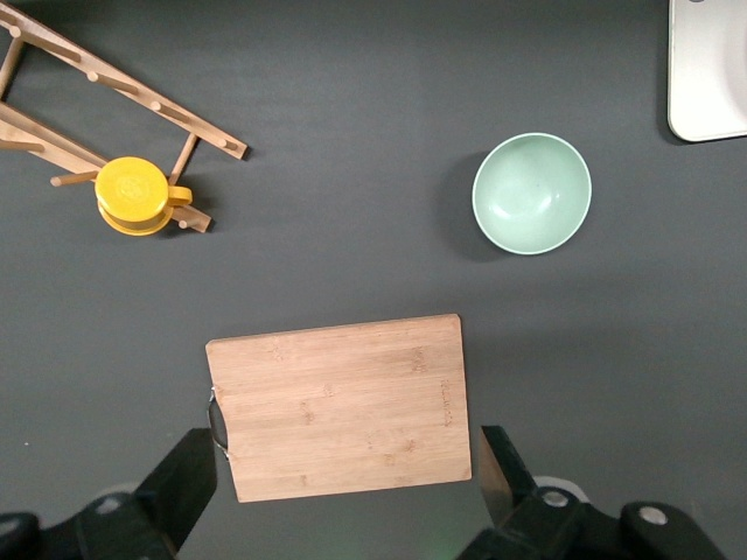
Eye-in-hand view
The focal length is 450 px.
Q: Which half of the photo could you skip when looking for the green bowl at pixel [532, 183], right or left?
A: Left
Q: Suppose I mirror this picture across its horizontal axis. Would the green bowl at pixel [532, 183] then appear on the left or right?
A: Right
